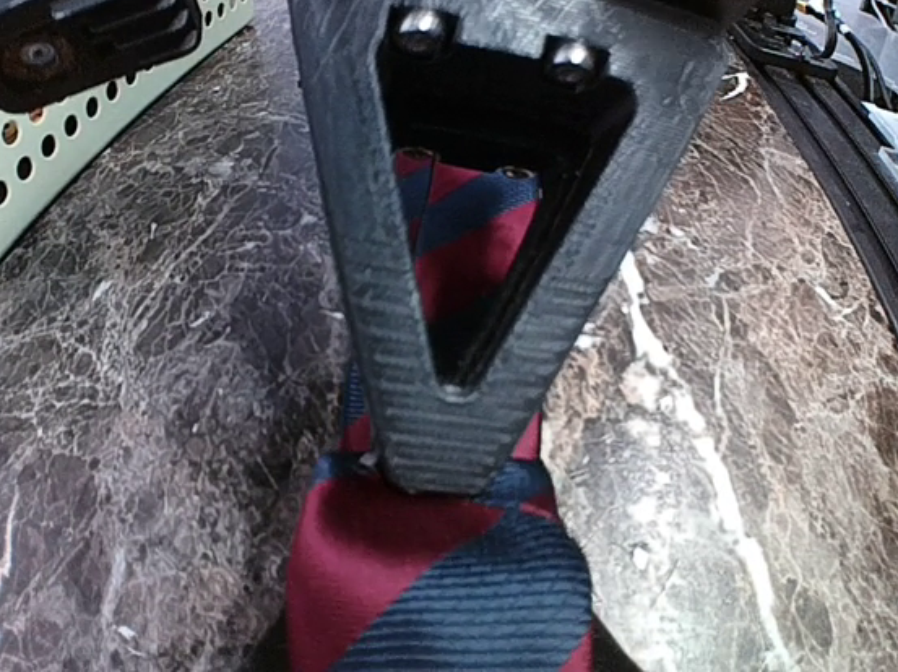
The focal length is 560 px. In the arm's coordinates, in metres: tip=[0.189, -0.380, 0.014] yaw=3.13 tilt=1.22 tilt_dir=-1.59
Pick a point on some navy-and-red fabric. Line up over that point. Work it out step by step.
Navy-and-red fabric: at (405, 581)
Going straight down, the gripper lands at: (434, 579)
Offset right in the picture ≈ -0.004 m
Offset up in the picture ≈ -0.010 m
Picture right, in the arm's axes = (cos(yaw), sin(yaw)) = (cos(3.13), sin(3.13)) = (-1.000, 0.012)
Picture up, in the arm's axes = (-sin(yaw), cos(yaw)) = (-0.012, -1.000)
Move = offset right * picture right + offset up * picture up = -0.004 * (-1.000, 0.012) + (-0.010) * (-0.012, -1.000) = (0.004, 0.010) m
New position = tip + move = (0.189, -0.380) + (0.004, 0.010) = (0.193, -0.370) m
Length of the move = sqrt(0.004^2 + 0.010^2) = 0.011 m
Already lined up (within 0.02 m)? 0.011 < 0.02, so yes
